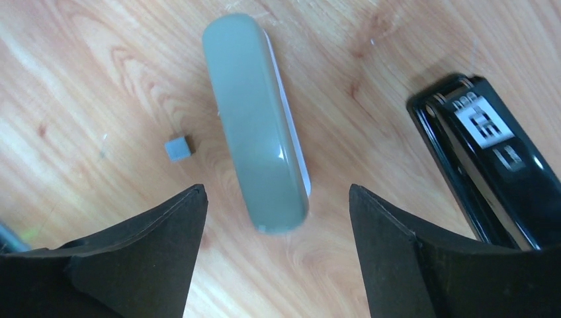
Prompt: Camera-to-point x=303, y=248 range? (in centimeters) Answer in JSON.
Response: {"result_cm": 19.2}

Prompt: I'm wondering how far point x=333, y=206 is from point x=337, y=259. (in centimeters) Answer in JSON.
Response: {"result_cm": 3.9}

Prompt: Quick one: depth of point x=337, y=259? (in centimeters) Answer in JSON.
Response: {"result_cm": 19.2}

